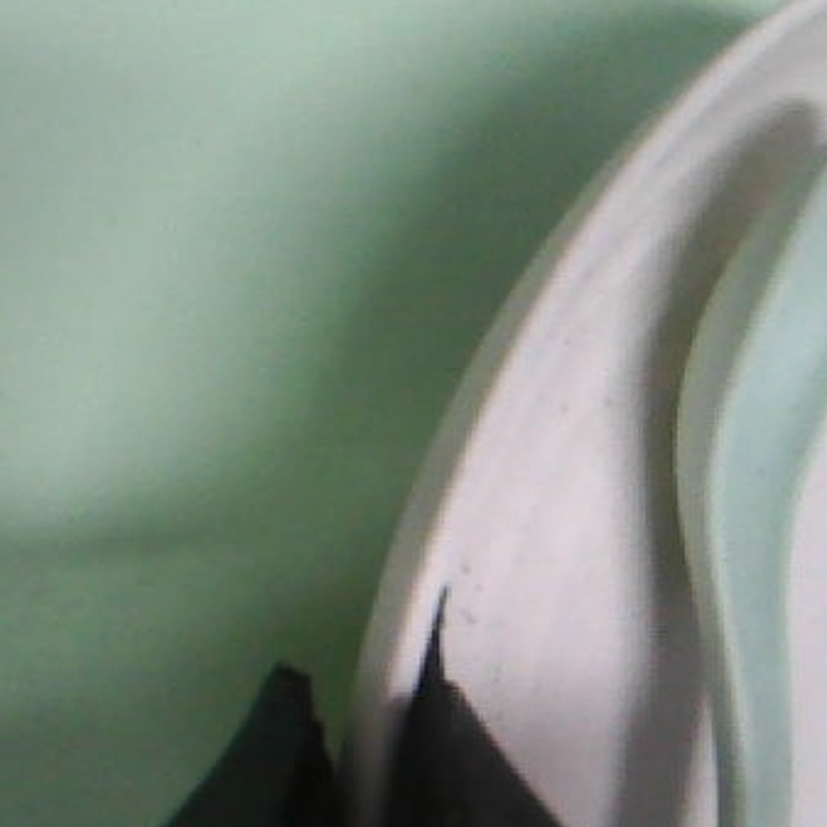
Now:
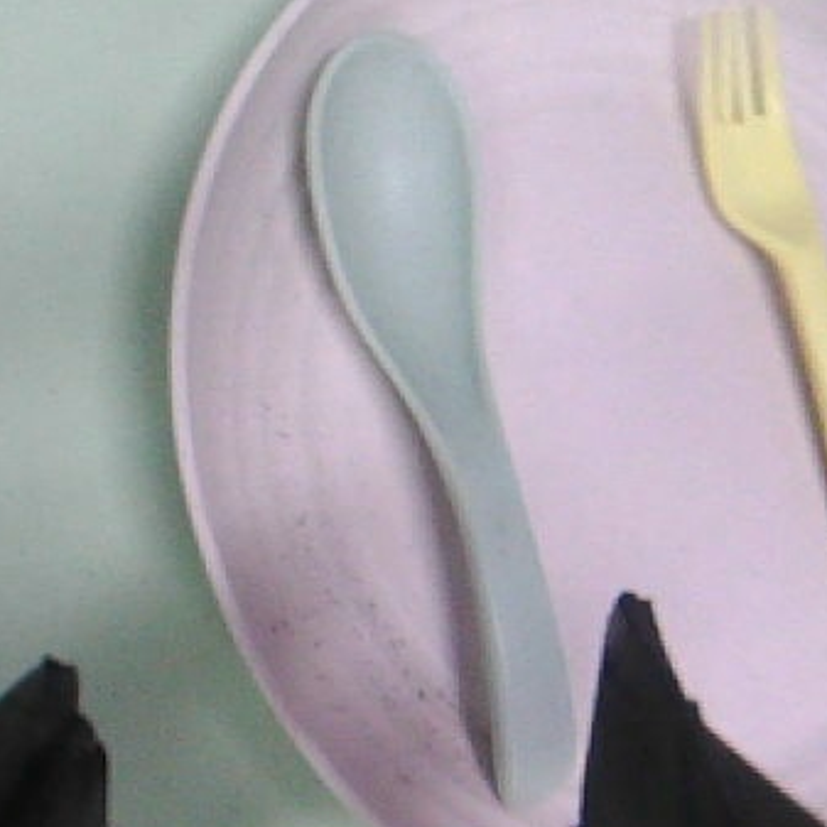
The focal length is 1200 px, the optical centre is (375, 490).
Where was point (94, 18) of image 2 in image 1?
[346, 109]
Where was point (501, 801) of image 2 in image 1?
out of view
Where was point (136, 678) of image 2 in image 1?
out of view
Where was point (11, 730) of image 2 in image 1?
on the gripper
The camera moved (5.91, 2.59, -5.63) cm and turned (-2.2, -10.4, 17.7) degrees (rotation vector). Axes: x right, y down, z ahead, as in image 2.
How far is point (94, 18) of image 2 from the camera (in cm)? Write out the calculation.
In image 1: (346, 109)
Lens distortion: small
Corrected for the turn = (346, 109) rotated by (2.2, 10.4, -17.7) degrees = (438, 51)
Parallax in x = 438 − 94 = 344 px
Pixels from centre = 438 − 375 = 63 px
Depth = (focal length × move right − pixels from centre × move ahead) / parallax = (1200 × 5.91 − 63 × (-5.63)) / 344 = (7092 − (-354.69)) / 344 = 7446.69 / 344 = 21.6 cm
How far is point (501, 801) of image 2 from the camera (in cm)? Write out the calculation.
In image 1: out of view, so can't triangulate
Depth ≈ 21.6 cm
